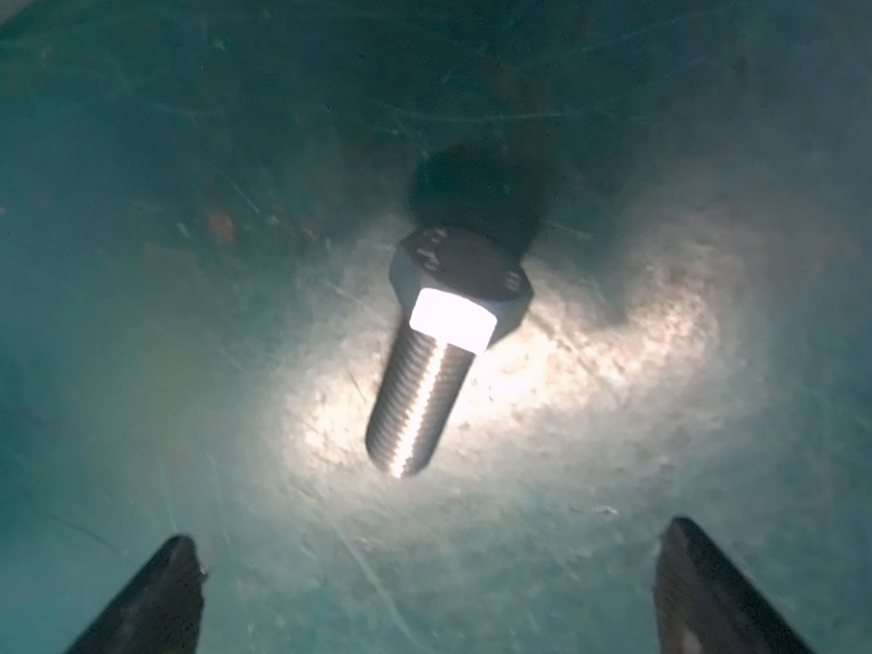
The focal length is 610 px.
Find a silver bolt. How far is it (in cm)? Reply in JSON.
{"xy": [465, 290], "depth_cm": 10.8}
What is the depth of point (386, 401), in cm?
12.5
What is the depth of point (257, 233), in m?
0.131
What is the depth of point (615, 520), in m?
0.138
